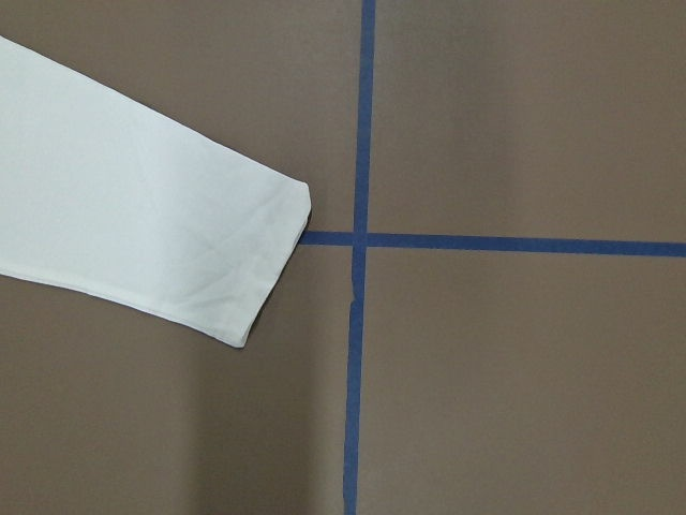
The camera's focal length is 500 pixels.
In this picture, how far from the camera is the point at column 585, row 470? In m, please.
Somewhere near 0.343 m.
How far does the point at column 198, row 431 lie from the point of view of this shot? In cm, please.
The depth is 35.7 cm.
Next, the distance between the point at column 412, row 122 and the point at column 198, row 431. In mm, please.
Best guess: 272 mm.
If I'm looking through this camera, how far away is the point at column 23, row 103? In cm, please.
It's roughly 37.9 cm from the lens.
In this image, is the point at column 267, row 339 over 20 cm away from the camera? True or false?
True.
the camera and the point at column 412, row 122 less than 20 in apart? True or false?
True.
